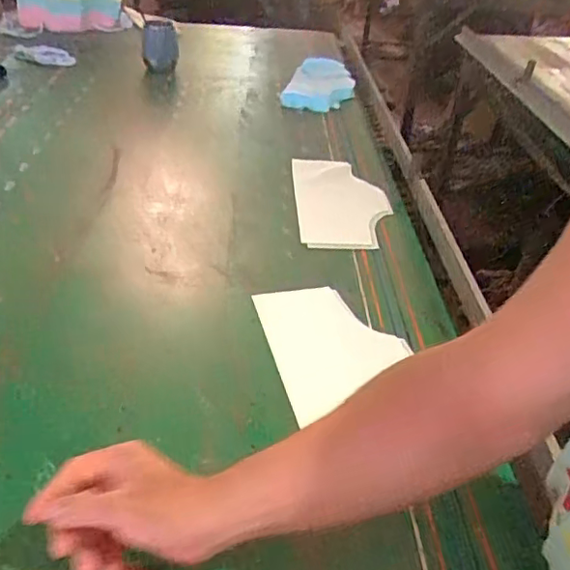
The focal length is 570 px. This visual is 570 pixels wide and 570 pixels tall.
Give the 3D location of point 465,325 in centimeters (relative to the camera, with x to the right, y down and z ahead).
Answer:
(40.9, 9.0, 131.3)

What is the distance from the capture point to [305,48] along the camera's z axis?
6.954 ft

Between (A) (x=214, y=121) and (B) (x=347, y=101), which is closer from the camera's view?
(A) (x=214, y=121)

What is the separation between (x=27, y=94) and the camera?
4.786 feet

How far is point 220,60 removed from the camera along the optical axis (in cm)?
201.4

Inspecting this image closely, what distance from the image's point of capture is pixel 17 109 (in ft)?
4.378

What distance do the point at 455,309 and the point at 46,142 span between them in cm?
97.6

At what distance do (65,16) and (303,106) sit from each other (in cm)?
102.6

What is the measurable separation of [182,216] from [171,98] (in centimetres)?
63.0

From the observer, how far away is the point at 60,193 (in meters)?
1.015

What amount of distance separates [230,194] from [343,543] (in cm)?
70.9

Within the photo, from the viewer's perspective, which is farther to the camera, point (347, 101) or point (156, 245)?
point (347, 101)

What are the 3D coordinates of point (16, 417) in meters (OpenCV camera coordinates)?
(-0.289, 0.143, 0.618)

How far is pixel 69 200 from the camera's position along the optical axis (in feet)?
3.293

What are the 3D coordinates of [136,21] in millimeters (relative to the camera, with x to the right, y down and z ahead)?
(-563, -999, 2117)

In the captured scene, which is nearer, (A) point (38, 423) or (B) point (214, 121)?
(A) point (38, 423)

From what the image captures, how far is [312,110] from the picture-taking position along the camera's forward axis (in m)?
1.498

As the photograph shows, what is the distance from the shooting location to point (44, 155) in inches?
44.91

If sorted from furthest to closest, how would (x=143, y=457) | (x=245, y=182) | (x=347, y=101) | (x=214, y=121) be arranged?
(x=347, y=101) → (x=214, y=121) → (x=245, y=182) → (x=143, y=457)

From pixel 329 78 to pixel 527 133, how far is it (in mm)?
555

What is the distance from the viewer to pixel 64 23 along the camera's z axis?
1960 mm

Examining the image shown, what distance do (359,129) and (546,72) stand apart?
0.775 metres

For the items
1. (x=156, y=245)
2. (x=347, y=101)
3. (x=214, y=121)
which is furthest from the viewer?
(x=347, y=101)
